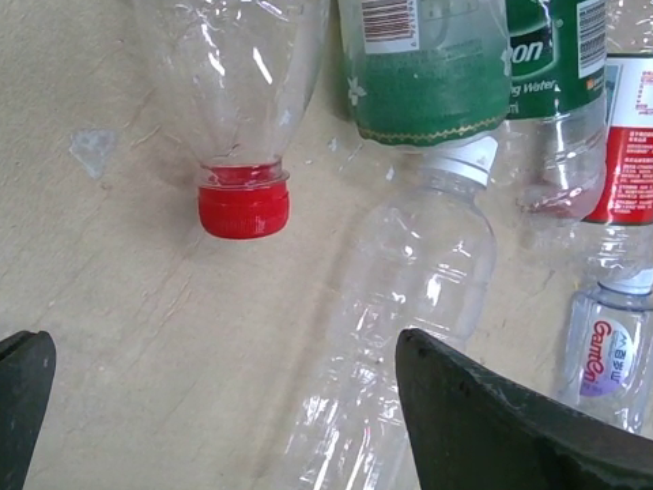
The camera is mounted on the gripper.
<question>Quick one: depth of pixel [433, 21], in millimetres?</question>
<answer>Roughly 213 mm from the viewpoint.</answer>
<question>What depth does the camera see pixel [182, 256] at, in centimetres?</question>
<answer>About 23.3 cm from the camera.</answer>
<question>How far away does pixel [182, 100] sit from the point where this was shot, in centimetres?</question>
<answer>About 18.1 cm from the camera.</answer>
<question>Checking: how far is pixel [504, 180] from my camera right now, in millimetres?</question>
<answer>364 mm, roughly.</answer>
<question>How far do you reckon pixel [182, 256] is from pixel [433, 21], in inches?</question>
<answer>Close to 5.1 in.</answer>
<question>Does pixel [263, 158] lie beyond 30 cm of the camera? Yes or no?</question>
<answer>no</answer>
